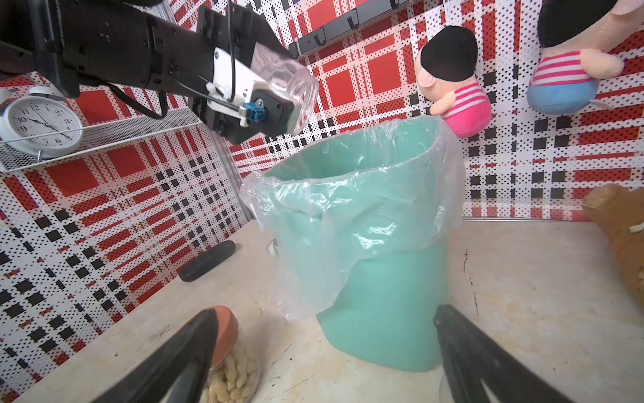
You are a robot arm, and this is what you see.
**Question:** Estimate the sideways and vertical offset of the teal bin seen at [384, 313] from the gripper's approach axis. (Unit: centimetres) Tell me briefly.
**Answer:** Go 6 centimetres to the right and 13 centimetres down.

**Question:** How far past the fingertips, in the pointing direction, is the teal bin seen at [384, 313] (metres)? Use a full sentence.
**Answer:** The teal bin seen at [384, 313] lies ahead of the gripper tips, along the gripper axis, by 0.11 metres.

